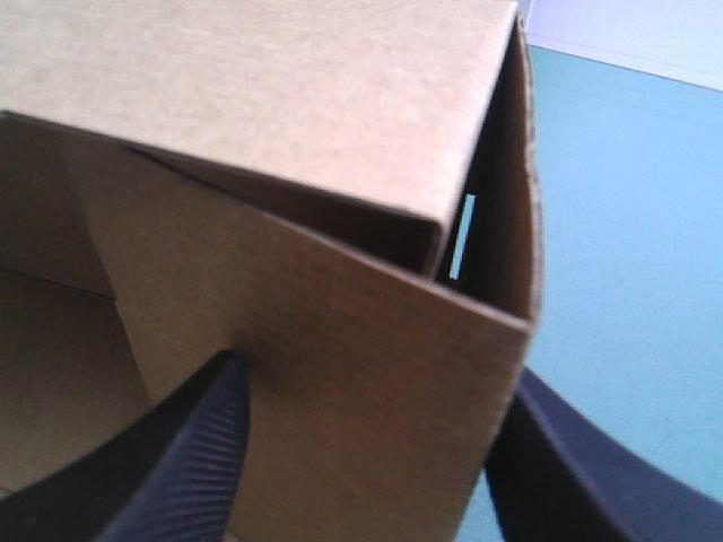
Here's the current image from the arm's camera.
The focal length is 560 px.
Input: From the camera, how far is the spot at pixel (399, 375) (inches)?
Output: 3.7 in
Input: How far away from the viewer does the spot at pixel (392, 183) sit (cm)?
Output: 8.9 cm
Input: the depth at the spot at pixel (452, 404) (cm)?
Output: 9.2 cm
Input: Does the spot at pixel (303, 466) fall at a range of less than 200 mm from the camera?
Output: yes
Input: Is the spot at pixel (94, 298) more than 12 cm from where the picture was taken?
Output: yes
